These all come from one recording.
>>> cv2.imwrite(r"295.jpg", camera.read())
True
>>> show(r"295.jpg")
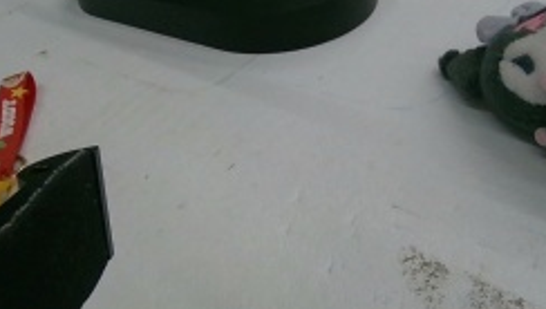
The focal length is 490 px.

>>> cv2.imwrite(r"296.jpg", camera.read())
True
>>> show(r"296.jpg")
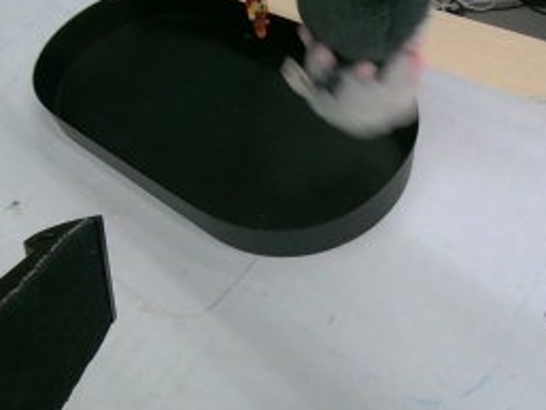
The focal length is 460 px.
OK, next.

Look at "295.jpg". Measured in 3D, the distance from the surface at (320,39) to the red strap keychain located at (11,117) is 201 millimeters.
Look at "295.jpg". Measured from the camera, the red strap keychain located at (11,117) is 297 millimeters away.
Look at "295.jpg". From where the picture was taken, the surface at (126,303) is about 195 millimeters away.
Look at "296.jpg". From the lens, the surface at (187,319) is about 246 millimeters away.
